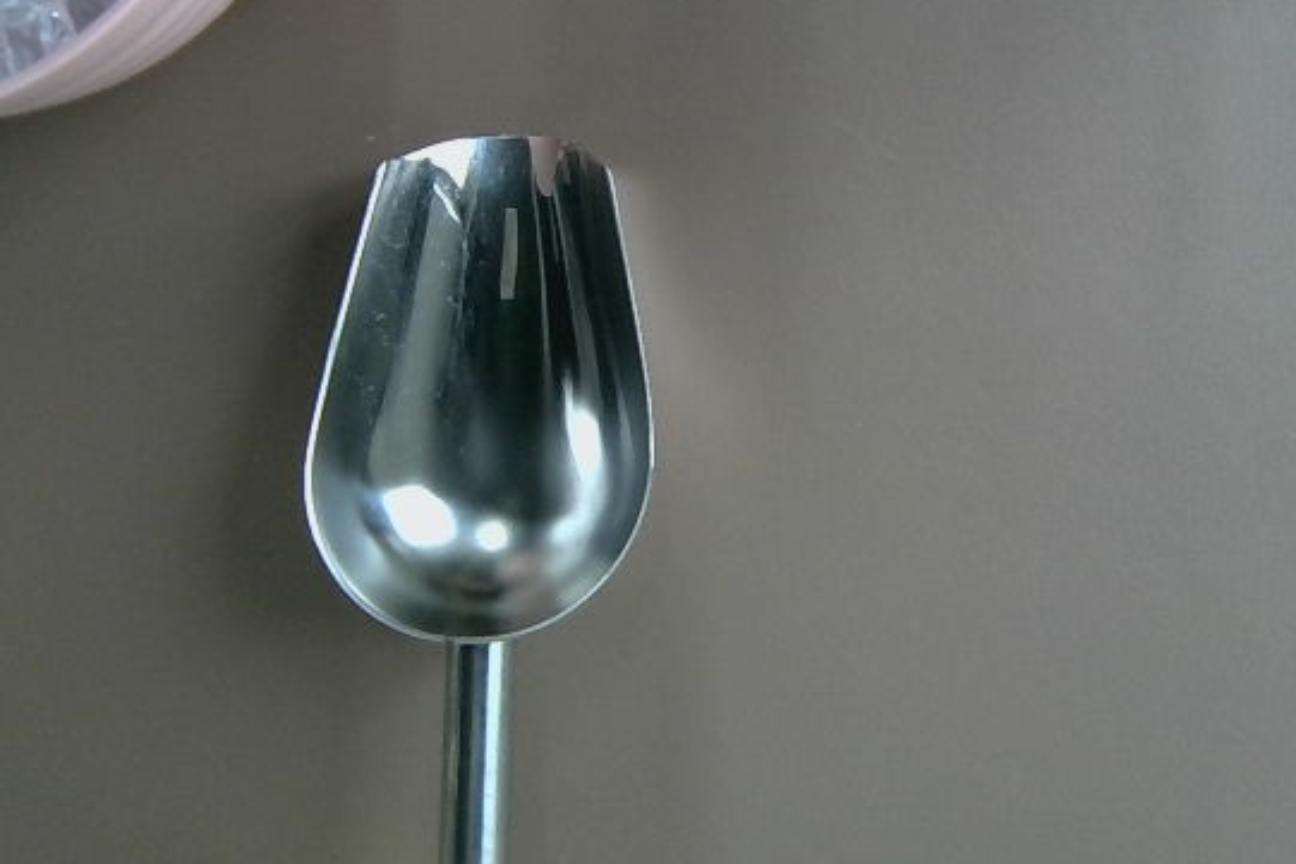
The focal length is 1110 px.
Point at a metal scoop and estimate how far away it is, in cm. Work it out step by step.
Pixel: (475, 491)
Edge pixels: (307, 500), (643, 500)
Apparent size = 643 - 307 = 336 px
True size ~ 9.5 cm
Depth = focal length * true size / apparent size = 1110 * 9.5 / 336 = 31.4 cm
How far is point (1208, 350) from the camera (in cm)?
34.1
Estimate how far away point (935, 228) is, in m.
0.344
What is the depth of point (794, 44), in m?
0.345
